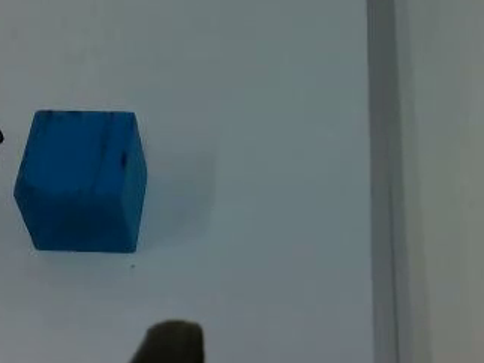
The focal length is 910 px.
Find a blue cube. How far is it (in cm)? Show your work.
Position in the image: (81, 180)
Edge pixels: (78, 250), (81, 111)
Size in the image = √((81 − 78)² + (250 − 111)²) = 139 px
Physical size ≈ 6.8 cm
Distance = focal length × physical size / size in the image = 910 × 6.8 / 139 = 44.5 cm
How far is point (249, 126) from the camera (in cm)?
49.5
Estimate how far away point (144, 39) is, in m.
0.54
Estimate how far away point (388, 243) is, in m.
0.44
